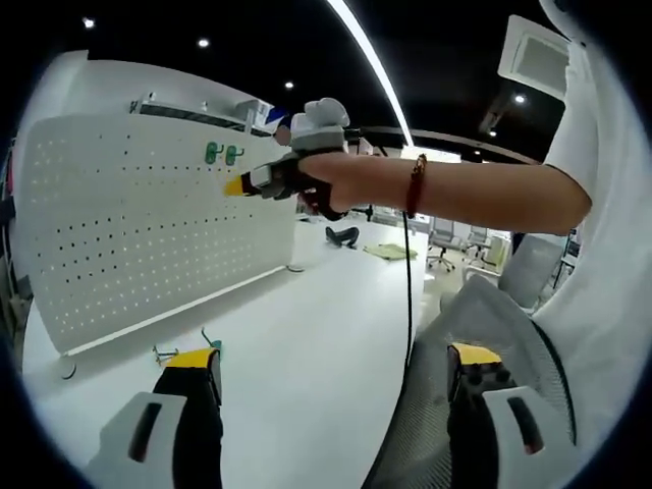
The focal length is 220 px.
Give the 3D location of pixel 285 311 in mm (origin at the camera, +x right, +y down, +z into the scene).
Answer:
(-96, 132, 442)

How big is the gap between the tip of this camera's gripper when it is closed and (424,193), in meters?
0.15

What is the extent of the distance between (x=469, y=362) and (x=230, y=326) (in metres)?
0.39

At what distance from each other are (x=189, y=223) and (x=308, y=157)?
0.899 feet

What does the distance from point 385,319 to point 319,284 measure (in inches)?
8.56

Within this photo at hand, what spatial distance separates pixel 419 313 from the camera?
0.49 meters

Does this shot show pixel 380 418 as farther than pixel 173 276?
No

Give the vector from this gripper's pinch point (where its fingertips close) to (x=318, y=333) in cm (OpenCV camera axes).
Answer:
(-2.1, 10.8, 26.0)

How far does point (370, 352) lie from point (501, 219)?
0.29 metres

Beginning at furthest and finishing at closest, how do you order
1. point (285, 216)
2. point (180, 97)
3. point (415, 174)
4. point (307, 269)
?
point (180, 97) → point (307, 269) → point (285, 216) → point (415, 174)

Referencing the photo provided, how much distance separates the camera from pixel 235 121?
2178mm

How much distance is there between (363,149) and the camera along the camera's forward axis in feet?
6.68

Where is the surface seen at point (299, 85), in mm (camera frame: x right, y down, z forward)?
(-560, -2907, 2973)

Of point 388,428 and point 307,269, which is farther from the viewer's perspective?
point 307,269

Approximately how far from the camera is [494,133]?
2870 millimetres

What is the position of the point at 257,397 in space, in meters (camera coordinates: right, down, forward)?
(-0.096, 0.194, 0.222)

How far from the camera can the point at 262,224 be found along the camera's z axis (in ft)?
1.78

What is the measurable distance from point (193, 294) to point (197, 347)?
0.14 metres

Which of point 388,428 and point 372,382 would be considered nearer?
point 388,428

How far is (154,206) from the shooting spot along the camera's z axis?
0.885 feet

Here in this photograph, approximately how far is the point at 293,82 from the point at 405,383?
4.10 meters

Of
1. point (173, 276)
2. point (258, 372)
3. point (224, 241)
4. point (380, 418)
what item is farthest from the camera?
point (224, 241)

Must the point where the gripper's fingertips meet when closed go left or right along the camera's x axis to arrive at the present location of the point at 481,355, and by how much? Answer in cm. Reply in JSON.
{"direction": "right", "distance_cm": 7.7}

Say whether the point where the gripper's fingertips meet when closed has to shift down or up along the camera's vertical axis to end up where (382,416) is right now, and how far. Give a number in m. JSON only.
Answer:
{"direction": "down", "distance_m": 0.167}

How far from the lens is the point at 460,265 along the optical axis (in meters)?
3.78

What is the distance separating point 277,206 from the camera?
581 mm

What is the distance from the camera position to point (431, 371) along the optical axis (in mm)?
271
